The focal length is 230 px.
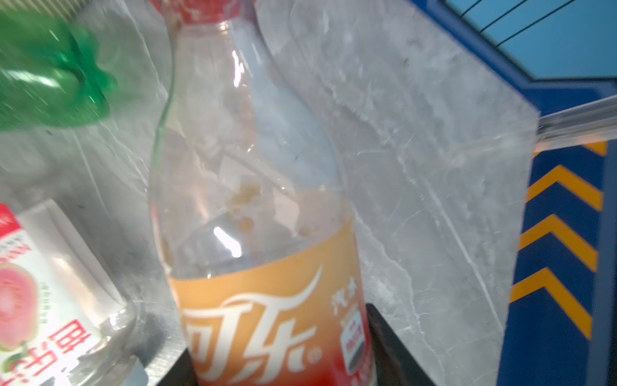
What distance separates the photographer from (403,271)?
0.271m

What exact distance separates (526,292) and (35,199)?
608mm

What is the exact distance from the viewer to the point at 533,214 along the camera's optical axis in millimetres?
409

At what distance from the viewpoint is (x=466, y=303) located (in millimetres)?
304

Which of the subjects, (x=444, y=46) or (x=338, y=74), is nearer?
(x=338, y=74)

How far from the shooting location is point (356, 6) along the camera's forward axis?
10.48 inches

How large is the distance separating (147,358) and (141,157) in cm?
15.1

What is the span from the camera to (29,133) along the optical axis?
0.155 m

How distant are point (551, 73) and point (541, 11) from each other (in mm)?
108

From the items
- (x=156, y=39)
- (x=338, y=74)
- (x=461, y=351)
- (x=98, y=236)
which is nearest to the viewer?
(x=98, y=236)

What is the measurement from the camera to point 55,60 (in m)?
0.117

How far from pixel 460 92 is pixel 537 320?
0.336 meters

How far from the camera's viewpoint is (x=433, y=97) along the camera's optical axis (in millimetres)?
304

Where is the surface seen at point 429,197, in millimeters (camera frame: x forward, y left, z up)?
(291, -151, -5)

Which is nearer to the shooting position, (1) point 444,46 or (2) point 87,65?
(2) point 87,65

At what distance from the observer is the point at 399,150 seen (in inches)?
10.95

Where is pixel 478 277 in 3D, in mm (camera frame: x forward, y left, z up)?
(315, -225, -104)
